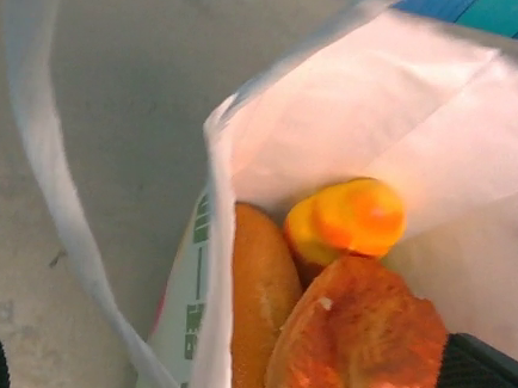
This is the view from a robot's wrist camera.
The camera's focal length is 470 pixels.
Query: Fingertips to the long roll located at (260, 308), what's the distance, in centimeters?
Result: Around 14.1 cm to the long roll located at (260, 308).
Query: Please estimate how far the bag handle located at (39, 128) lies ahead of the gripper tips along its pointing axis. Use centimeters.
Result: It's 29.5 cm.
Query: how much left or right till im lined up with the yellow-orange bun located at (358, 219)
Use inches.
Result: Roughly 2.9 in to the right for the yellow-orange bun located at (358, 219).
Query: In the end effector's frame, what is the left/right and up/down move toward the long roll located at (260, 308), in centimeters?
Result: The in-plane displacement from the gripper axis to the long roll located at (260, 308) amounts to 2.0 cm to the right and 8.1 cm down.
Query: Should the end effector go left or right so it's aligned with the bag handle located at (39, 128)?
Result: Left, judging by the image.
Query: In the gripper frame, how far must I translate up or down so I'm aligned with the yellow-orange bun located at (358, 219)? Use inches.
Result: The up/down move of the end effector in its own frame that lines it up with the yellow-orange bun located at (358, 219) is 1.9 in down.
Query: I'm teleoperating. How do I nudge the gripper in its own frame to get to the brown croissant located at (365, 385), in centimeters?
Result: Measured from the fingertips in gripper coordinates, the brown croissant located at (365, 385) lies 5.5 cm to the right, 7.0 cm down and 5.6 cm forward.
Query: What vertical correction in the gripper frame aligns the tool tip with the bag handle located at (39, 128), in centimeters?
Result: The gripper's vertical error to the bag handle located at (39, 128), expressed in its own frame, is 4.8 cm down.
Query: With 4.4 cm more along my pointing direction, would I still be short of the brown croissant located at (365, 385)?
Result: Yes
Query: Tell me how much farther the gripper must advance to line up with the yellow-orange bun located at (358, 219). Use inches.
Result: 5.8 in ahead.
